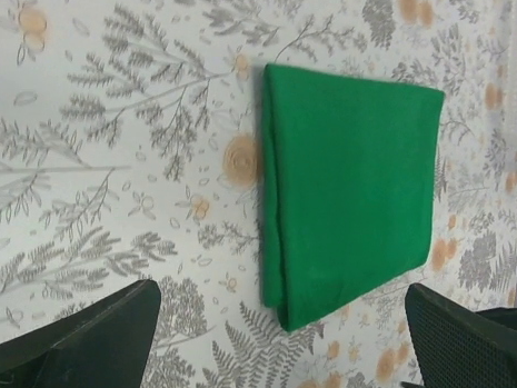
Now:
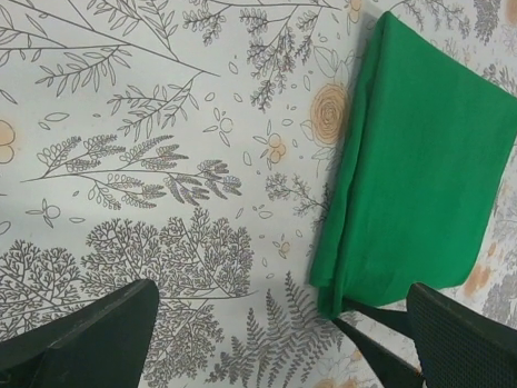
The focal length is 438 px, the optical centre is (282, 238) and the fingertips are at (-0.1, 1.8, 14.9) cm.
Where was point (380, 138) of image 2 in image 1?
[293, 170]
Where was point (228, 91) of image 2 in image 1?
[142, 176]
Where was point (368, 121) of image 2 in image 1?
[278, 158]
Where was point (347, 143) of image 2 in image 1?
[265, 182]
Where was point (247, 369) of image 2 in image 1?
out of view
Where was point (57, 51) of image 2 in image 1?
out of view
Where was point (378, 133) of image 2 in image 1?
[289, 167]
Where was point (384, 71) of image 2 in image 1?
[279, 113]
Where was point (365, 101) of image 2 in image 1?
[271, 142]
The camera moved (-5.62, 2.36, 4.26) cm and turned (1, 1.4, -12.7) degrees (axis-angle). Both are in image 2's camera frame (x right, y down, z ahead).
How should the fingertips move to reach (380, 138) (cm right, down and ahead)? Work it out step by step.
Match in image 1: (293, 170)
Lens distortion: small
Without the rotation = (293, 170) rotated by (-1, -1.4, 12.7) degrees = (296, 181)
Parallax in x = 296 - 380 = -84 px
Pixels from centre = 296 - 282 = 14 px
Depth = (focal length * move right - pixels from centre * move ahead) / parallax = (438 * (-5.62) - 14 * 4.26) / (-84) = (-2461.56 - 59.64) / (-84) = -2521.2 / (-84) = 30.0 cm
Right of the camera = (x - centre x) * depth / focal length = (380 - 282) * 30.0 / 438 = 6.7 cm
Down from the camera = (y - centre y) * depth / focal length = (138 - 238) * 30.0 / 438 = -6.8 cm
Offset = (right, down, depth) - fingertips = (6.7, -6.8, 30.0) - (-0.1, 1.8, 14.9) = (6.8, -8.6, 15.1) cm
Between the fingers? no
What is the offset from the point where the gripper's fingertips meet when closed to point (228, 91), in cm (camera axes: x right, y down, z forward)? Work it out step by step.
Match in image 1: (142, 176)
Lens distortion: small
Without the rotation = (142, 176) rotated by (-1, -1.4, 12.7) degrees = (147, 153)
Parallax in x = 147 - 228 = -81 px
Pixels from centre = 147 - 282 = -135 px
Depth = (focal length * move right - pixels from centre * move ahead) / parallax = (438 * (-5.62) - (-135) * 4.26) / (-81) = (-2461.56 - (-575.1)) / (-81) = -1886.46 / (-81) = 23.3 cm
Right of the camera = (x - centre x) * depth / focal length = (228 - 282) * 23.3 / 438 = -2.9 cm
Down from the camera = (y - centre y) * depth / focal length = (91 - 238) * 23.3 / 438 = -7.8 cm
Offset = (right, down, depth) - fingertips = (-2.9, -7.8, 23.3) - (-0.1, 1.8, 14.9) = (-2.8, -9.6, 8.4) cm
Between the fingers? no
